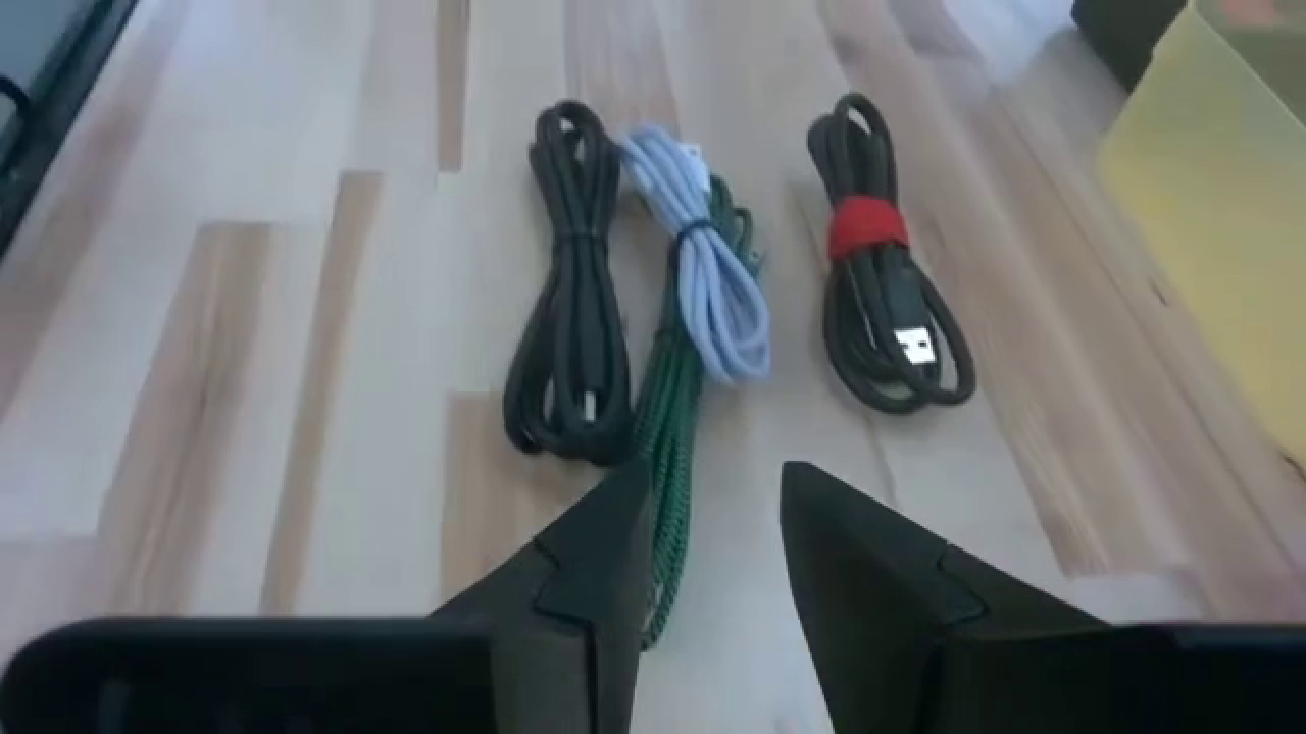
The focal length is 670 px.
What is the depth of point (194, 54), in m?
0.276
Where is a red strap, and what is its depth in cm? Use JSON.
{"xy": [868, 225], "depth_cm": 22.8}
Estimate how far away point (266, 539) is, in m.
0.175
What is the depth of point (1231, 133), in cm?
23.7
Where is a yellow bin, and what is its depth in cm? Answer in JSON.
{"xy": [1204, 151], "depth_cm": 24.9}
